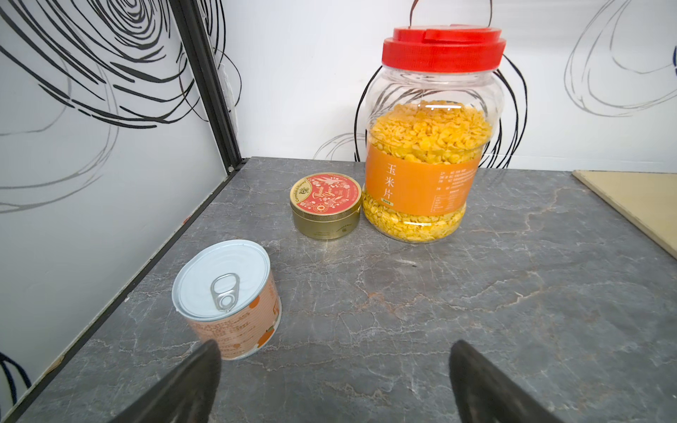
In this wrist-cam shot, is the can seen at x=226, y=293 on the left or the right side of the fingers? Left.
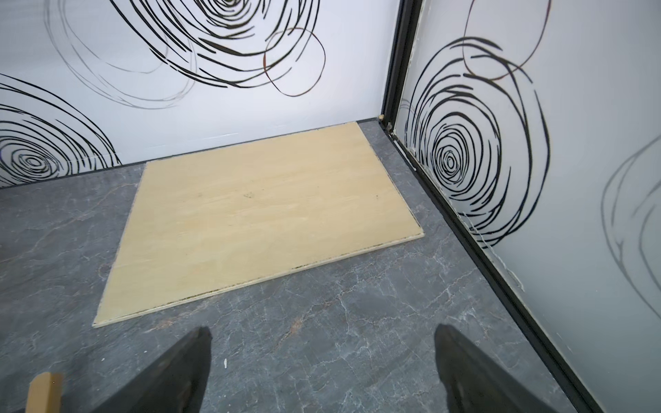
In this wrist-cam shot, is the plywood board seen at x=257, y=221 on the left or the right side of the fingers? Left.
